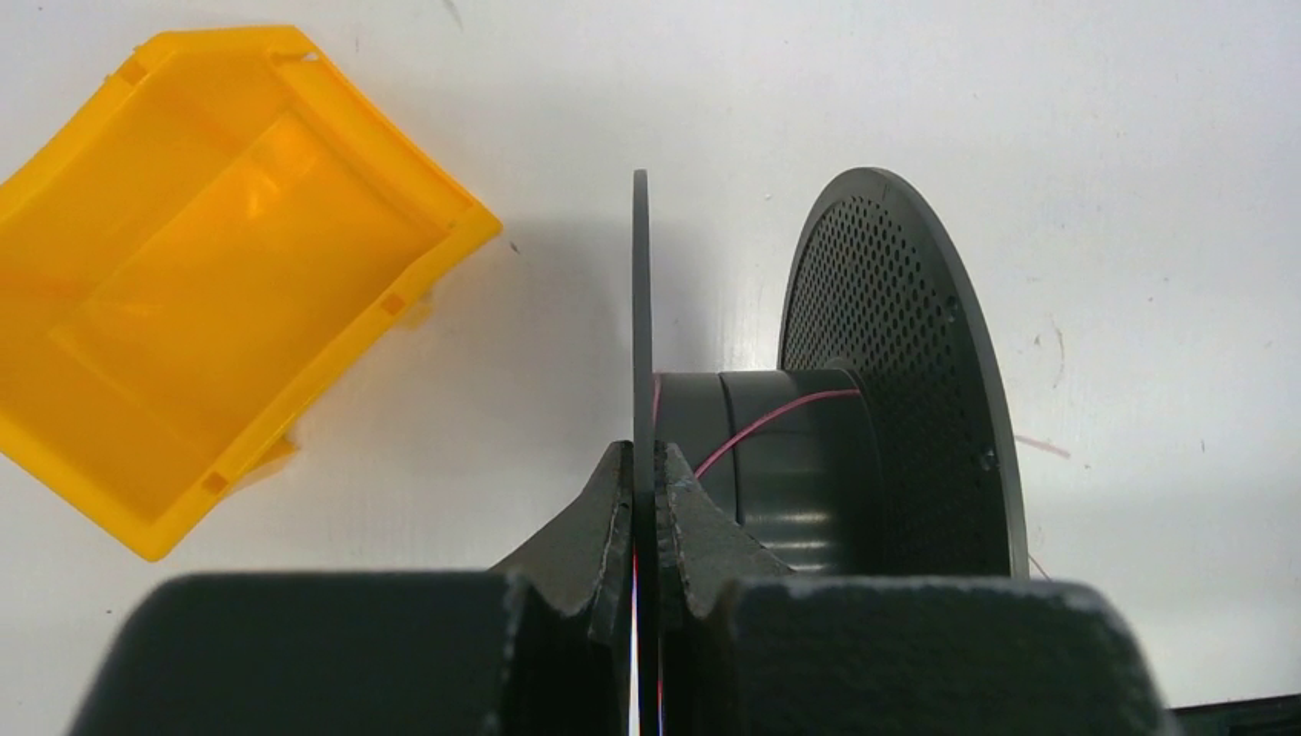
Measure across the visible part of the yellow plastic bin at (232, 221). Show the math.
Real size ≈ 17.9 cm
Edges: (13, 457), (359, 95)
Size in the image = √((359 - 13)² + (457 - 95)²) = 501 px
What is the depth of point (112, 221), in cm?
26.1
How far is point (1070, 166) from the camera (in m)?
0.386
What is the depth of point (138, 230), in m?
0.279
